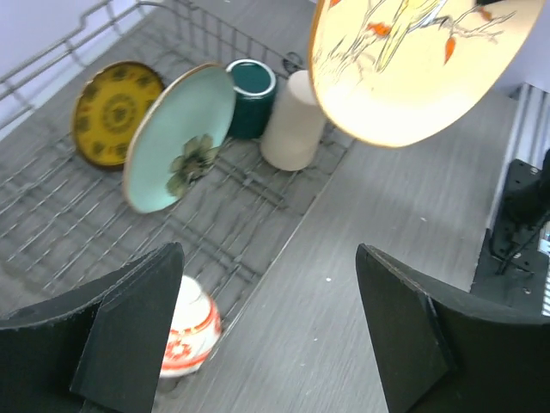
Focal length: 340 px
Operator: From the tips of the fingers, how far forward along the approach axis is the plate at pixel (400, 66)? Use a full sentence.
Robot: Looking down the gripper's axis, the fingertips are behind the plate at pixel (400, 66) by 18.1 centimetres.
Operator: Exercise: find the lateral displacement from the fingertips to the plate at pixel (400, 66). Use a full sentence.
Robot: Measured left/right from the fingertips, the plate at pixel (400, 66) sits 10.6 centimetres to the right.
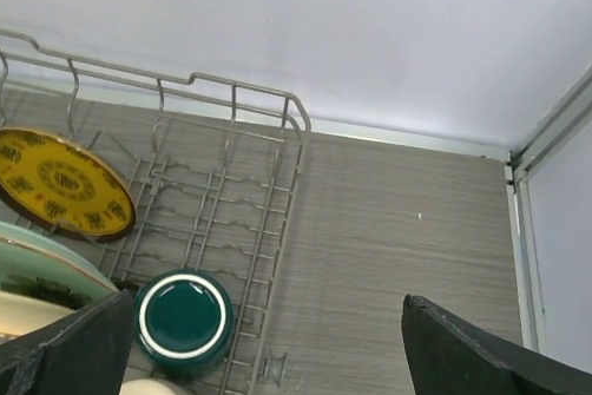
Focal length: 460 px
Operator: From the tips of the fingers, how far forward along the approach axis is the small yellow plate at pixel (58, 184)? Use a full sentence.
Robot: Looking down the gripper's axis, the fingertips are behind the small yellow plate at pixel (58, 184) by 25.1 centimetres.
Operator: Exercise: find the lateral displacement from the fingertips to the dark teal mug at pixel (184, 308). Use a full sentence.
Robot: Measured left/right from the fingertips, the dark teal mug at pixel (184, 308) sits 7.1 centimetres to the left.
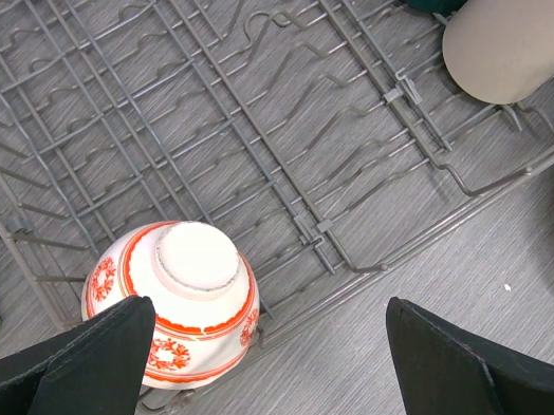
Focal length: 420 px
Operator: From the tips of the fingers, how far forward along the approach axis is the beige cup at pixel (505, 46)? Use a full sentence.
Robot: Looking down the gripper's axis, the fingertips are behind the beige cup at pixel (505, 46) by 20.0 centimetres.
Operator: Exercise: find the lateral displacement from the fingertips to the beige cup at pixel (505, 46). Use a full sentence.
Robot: Measured left/right from the fingertips, the beige cup at pixel (505, 46) sits 15.8 centimetres to the right.
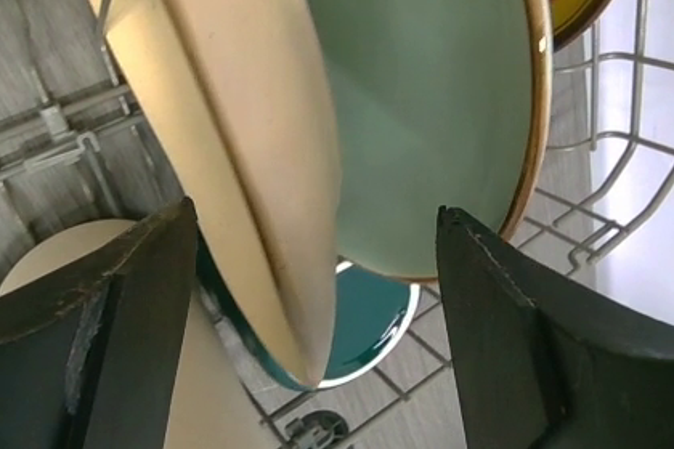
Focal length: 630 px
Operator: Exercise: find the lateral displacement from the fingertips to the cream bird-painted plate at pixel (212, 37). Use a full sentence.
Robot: Measured left/right from the fingertips, the cream bird-painted plate at pixel (212, 37) sits 1.3 centimetres to the left.
